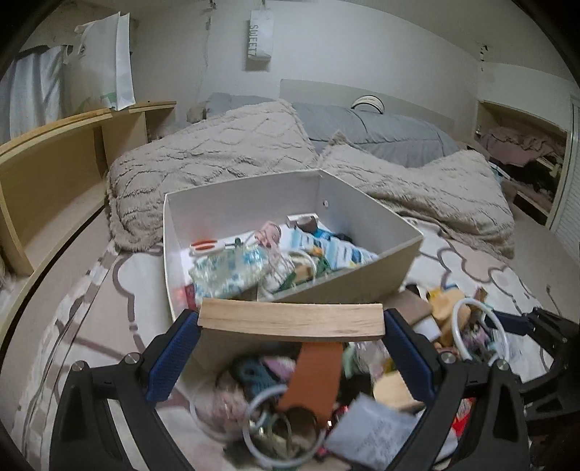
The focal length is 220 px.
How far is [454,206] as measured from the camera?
456 mm

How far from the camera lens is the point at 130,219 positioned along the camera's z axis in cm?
35.6

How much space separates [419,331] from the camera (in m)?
0.227

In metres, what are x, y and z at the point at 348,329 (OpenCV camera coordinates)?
(0.030, 0.040, 0.101)

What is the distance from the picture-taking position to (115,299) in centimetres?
24.9

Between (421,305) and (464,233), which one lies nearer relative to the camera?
(421,305)

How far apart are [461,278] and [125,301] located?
0.597 meters

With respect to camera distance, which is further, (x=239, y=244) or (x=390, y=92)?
(x=390, y=92)

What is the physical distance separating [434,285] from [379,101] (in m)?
0.936

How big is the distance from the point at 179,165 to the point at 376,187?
1.586 ft

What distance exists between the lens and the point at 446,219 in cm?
44.8

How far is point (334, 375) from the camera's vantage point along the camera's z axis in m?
0.183

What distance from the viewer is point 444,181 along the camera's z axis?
21.64 inches

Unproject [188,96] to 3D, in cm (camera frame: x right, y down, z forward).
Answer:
(-52.3, -80.2, 88.6)

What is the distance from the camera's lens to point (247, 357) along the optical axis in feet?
0.650

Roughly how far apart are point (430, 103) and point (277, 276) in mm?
1456

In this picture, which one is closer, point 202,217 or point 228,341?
point 228,341

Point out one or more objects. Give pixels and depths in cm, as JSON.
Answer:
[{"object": "beige blanket", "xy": [217, 159], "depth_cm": 52.2}, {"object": "pale wooden block", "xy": [291, 319], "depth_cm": 10.6}, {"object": "open white box", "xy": [347, 286], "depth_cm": 21.5}]
